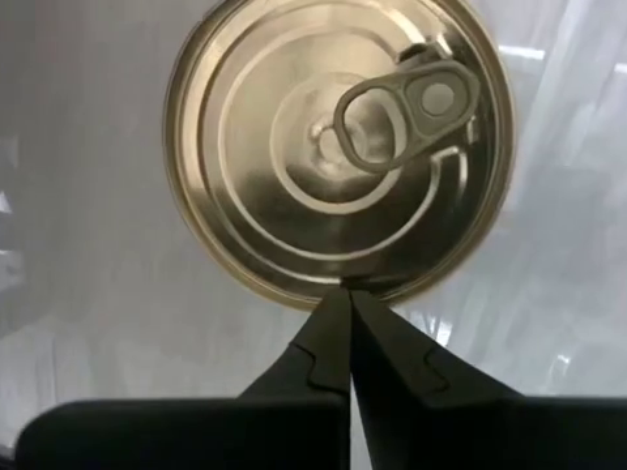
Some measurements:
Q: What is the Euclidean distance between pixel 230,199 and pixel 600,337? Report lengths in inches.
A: 5.1 in.
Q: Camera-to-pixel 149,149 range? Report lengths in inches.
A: 6.4 in.
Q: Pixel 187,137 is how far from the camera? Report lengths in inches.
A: 4.3 in.
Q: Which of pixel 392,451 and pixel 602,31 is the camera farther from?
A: Pixel 602,31.
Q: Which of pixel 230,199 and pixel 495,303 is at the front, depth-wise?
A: Pixel 230,199.
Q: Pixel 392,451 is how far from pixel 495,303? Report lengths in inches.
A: 3.7 in.
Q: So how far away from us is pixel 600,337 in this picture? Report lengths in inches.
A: 5.5 in.
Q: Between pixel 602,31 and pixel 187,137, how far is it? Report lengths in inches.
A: 4.8 in.
